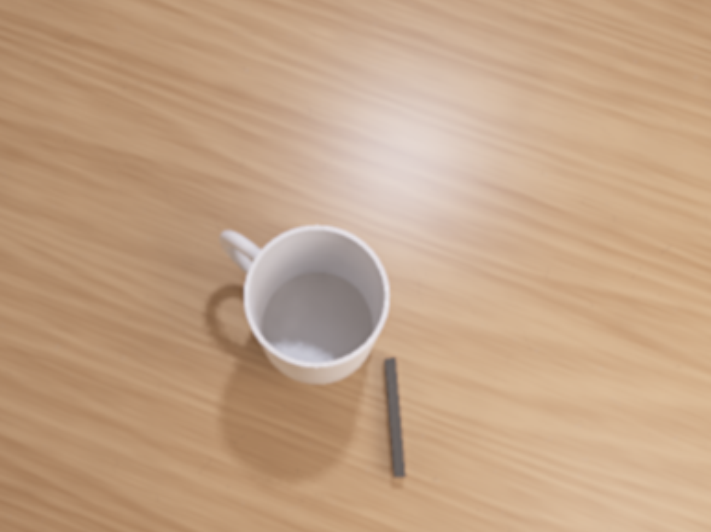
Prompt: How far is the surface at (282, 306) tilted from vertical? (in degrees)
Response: 90

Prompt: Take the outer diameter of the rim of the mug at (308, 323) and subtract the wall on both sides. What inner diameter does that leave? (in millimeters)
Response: 91

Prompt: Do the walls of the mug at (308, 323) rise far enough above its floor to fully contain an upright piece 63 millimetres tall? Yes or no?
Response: Yes.

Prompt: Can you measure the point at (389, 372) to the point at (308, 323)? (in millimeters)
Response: 76

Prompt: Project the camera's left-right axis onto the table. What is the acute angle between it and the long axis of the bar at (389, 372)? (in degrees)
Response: 86

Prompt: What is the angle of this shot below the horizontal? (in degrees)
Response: 75

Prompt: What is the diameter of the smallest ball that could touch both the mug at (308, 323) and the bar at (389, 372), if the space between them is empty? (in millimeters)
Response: 13

